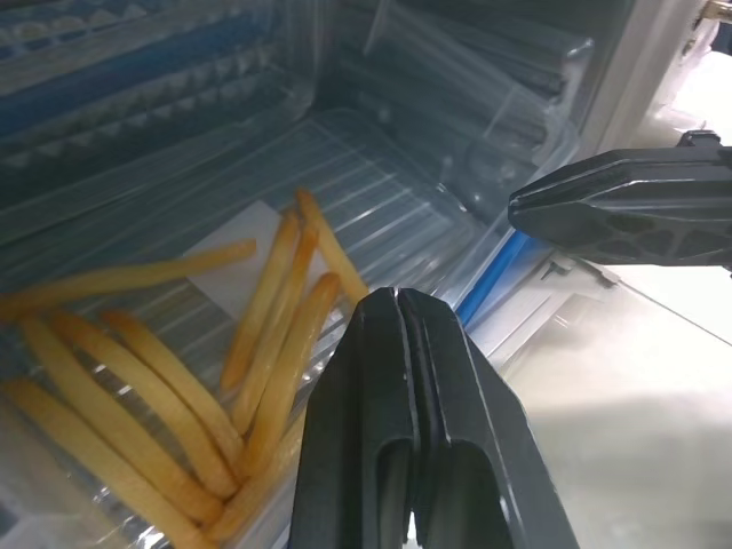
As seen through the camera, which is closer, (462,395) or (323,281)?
(462,395)

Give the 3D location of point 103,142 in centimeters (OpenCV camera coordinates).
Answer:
(-13.9, -7.1, 23.6)

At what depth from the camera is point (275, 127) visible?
291 mm

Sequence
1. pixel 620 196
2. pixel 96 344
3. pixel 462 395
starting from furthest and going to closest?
pixel 96 344
pixel 620 196
pixel 462 395

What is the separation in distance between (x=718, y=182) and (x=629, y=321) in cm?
14.1

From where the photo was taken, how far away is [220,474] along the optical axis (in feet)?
0.481

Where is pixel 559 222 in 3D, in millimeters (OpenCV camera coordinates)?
(55, -15, 129)

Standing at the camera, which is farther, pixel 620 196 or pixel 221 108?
pixel 221 108

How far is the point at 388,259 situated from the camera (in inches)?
8.91

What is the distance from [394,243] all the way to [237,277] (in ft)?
0.263

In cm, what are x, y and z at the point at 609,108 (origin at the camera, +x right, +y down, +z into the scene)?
(9.9, -6.9, 18.2)

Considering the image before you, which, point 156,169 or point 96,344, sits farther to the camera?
point 156,169

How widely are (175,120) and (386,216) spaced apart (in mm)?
136

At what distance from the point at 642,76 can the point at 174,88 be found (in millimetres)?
230

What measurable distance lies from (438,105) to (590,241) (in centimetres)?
14.8

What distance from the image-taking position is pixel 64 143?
222 mm

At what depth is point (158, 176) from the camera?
248 millimetres

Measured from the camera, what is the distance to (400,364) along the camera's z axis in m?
0.069

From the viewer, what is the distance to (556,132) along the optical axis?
204mm

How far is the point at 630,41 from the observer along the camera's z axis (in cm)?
16.5

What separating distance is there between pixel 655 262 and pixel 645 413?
0.110 metres

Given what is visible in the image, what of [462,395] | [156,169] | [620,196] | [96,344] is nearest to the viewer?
[462,395]

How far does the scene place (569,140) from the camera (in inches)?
7.91
